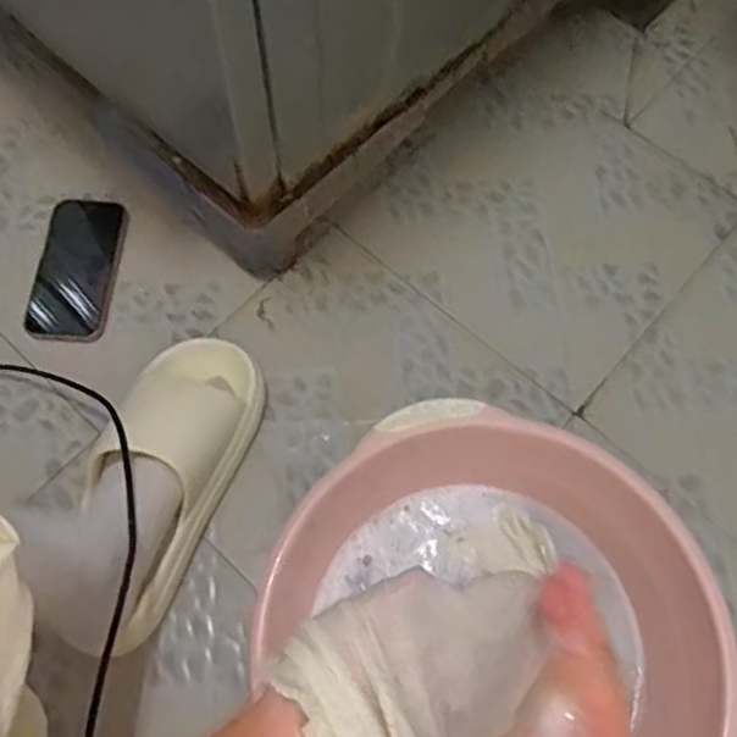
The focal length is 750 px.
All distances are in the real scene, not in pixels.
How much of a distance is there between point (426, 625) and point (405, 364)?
0.333 m

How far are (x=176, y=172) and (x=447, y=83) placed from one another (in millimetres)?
272

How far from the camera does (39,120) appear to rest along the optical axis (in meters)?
0.775

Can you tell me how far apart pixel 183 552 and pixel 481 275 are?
0.372 meters

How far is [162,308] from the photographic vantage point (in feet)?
2.355

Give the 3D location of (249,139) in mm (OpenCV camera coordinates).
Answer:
(-91, -175, 576)

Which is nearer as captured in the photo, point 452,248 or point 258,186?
point 258,186

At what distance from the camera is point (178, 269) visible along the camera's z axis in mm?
717

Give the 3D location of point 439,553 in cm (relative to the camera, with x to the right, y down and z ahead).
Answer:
(5.6, 14.5, 59.3)

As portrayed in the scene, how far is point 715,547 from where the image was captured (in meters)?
0.629

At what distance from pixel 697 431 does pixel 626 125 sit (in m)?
0.336

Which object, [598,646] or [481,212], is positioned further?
[481,212]

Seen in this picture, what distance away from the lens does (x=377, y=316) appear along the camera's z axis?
28.16 inches

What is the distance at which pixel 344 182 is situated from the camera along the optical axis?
70.2cm

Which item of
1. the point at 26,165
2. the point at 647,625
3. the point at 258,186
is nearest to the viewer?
the point at 647,625

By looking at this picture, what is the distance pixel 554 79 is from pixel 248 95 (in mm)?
426

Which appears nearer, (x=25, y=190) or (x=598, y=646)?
(x=598, y=646)

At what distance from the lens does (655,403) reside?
68.4 cm

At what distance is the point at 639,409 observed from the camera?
681 mm

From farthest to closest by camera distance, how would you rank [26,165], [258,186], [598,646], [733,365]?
[26,165], [733,365], [258,186], [598,646]

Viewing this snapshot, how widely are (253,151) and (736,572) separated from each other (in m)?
0.521

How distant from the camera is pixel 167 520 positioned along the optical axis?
1.926ft

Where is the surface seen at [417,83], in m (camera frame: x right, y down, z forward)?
(0.045, -0.258, 0.682)
